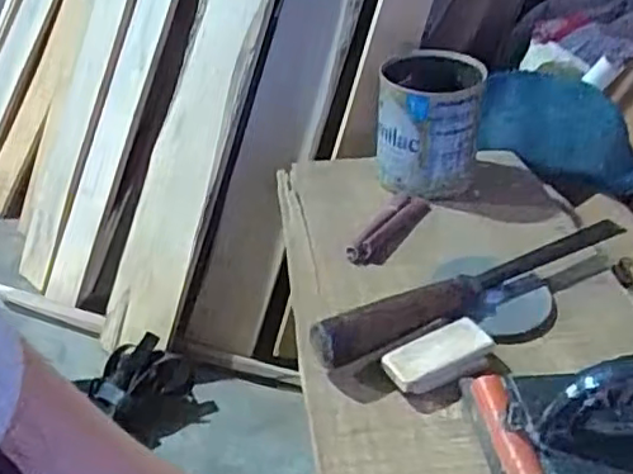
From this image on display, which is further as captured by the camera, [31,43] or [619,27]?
[31,43]

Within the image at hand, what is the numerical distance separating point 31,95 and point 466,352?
3.243 ft

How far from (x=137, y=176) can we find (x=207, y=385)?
0.33 meters

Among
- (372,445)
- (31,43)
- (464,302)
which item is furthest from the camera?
(31,43)

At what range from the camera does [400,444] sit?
1.528 feet

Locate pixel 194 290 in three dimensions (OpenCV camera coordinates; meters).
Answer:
(-0.182, 0.081, 1.051)

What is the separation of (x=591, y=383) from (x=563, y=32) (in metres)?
0.67

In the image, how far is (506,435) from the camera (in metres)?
0.44

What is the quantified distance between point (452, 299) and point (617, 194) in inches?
13.79

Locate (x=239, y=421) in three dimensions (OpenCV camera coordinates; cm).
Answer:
(-10.0, 23.9, 91.1)

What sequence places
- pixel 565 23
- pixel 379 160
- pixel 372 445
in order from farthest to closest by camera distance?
pixel 565 23, pixel 379 160, pixel 372 445

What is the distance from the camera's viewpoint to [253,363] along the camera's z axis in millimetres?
939

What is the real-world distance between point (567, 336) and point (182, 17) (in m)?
0.68

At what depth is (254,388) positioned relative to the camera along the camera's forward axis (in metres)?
0.93

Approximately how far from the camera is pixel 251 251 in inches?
38.93

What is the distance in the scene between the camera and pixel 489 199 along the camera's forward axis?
27.63 inches

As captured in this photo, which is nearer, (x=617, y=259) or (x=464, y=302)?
(x=464, y=302)

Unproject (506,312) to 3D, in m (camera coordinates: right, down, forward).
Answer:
(0.150, 0.059, 0.561)

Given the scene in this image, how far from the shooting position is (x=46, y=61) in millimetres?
1161

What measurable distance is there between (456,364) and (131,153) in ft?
2.25

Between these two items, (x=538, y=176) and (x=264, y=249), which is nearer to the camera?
(x=538, y=176)

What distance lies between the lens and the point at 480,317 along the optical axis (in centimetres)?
54.5

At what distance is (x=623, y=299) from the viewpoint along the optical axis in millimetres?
589
